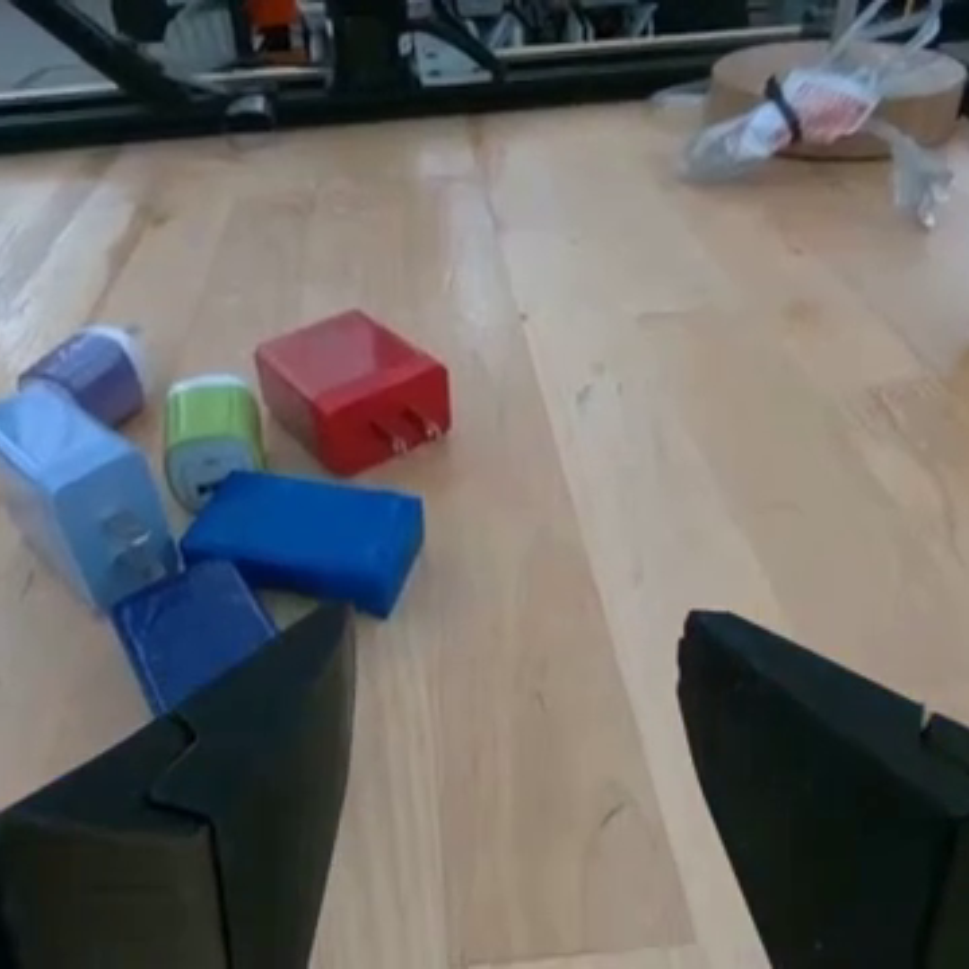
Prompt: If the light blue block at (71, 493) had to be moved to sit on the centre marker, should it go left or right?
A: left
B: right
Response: B

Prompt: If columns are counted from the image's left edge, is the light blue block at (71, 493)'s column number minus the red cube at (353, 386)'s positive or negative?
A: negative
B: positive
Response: A

